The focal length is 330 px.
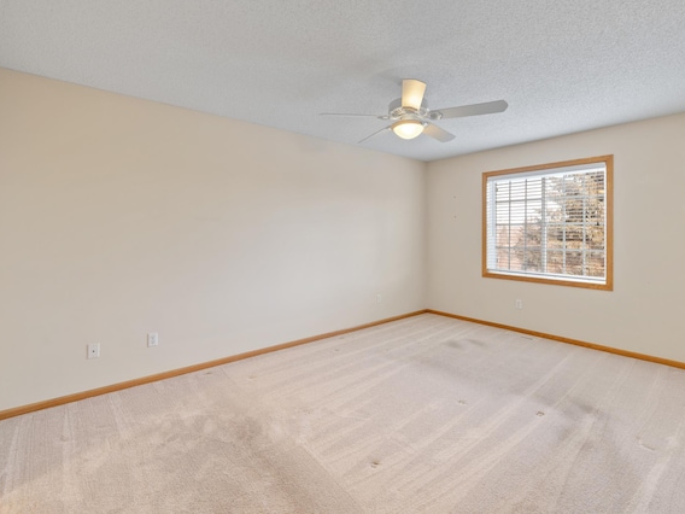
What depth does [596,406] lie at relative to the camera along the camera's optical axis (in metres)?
2.48

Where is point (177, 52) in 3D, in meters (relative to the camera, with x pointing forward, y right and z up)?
(2.19, -1.06, 1.32)

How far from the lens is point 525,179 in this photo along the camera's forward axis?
4428mm

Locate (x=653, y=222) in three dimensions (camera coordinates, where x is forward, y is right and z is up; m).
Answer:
(3.31, 3.20, 0.35)

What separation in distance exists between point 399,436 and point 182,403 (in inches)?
66.2

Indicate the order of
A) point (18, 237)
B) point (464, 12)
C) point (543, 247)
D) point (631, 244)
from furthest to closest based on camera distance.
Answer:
point (543, 247) → point (631, 244) → point (18, 237) → point (464, 12)

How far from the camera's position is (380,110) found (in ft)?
10.1

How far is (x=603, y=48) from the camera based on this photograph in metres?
2.03

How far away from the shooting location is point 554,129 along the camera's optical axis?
143 inches

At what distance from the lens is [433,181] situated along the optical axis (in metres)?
5.34

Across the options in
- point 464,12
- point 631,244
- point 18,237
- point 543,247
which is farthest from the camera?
point 543,247

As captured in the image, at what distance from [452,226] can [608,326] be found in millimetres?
2313

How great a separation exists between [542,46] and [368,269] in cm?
317

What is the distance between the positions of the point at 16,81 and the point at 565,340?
572 cm

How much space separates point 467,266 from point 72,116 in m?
4.74

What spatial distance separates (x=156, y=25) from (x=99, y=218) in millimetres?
1584

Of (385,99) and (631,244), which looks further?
(631,244)

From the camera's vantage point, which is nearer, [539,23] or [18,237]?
[539,23]

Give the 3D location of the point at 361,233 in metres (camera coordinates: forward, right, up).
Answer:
(4.57, 0.27, 0.32)

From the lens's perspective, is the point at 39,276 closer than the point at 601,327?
Yes

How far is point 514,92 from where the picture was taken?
2.67m

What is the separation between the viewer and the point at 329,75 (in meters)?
2.44

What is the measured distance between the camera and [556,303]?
4.03 meters
